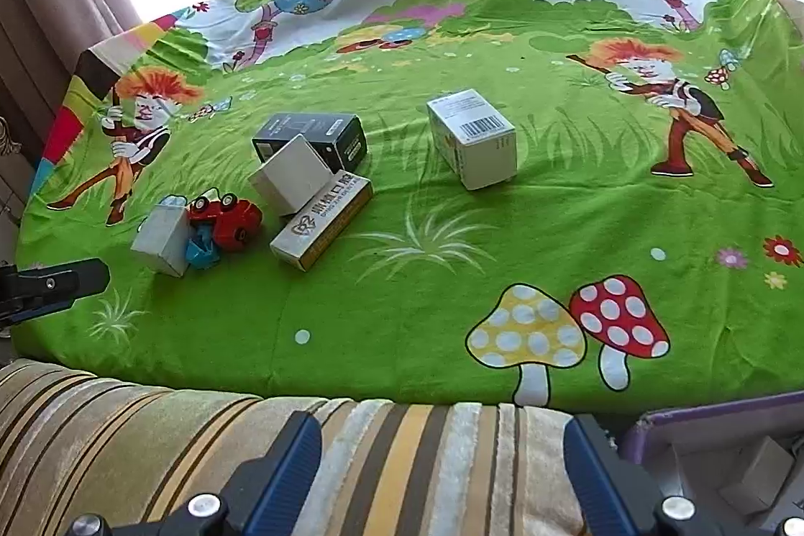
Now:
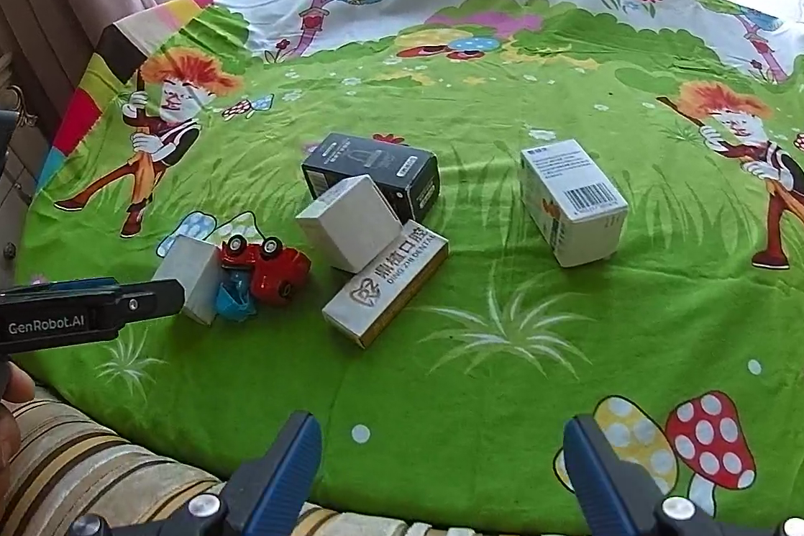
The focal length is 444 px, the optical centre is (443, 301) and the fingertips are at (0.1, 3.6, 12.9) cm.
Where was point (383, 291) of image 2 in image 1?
[318, 223]
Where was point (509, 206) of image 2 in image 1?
[425, 152]
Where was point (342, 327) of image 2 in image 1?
[285, 254]
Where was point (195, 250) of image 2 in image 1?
[168, 214]
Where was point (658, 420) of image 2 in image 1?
[561, 300]
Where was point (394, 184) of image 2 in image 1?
[324, 141]
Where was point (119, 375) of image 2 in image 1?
[107, 331]
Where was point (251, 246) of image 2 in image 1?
[212, 203]
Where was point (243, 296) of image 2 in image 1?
[208, 245]
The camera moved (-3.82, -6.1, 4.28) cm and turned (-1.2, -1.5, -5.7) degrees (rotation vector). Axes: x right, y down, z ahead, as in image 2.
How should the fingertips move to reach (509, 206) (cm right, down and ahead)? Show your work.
Match in image 1: (425, 152)
Lens distortion: too large to triangulate
Depth ≈ 29.3 cm
Right of the camera ≈ 4.5 cm
Down from the camera ≈ -6.4 cm
Offset = (right, down, depth) − fingertips = (4.5, -6.4, 29.3) − (0.1, 3.6, 12.9) = (4.4, -10.0, 16.4) cm
Between the fingers? no
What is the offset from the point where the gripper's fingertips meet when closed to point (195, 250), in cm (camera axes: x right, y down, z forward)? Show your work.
Match in image 1: (168, 214)
Lens distortion: too large to triangulate
Depth ≈ 24.9 cm
Right of the camera ≈ -15.7 cm
Down from the camera ≈ -3.2 cm
Offset = (right, down, depth) − fingertips = (-15.7, -3.2, 24.9) − (0.1, 3.6, 12.9) = (-15.8, -6.8, 12.0) cm
Between the fingers? no
